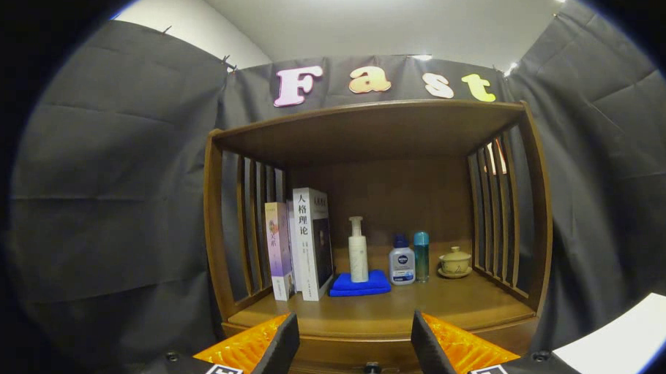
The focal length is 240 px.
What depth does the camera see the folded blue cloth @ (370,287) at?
The folded blue cloth @ (370,287) sits about 470 mm away.
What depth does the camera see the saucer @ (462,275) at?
The saucer @ (462,275) sits about 482 mm away.
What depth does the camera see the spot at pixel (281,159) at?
The spot at pixel (281,159) sits about 604 mm away.
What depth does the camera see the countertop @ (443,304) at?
The countertop @ (443,304) sits about 354 mm away.
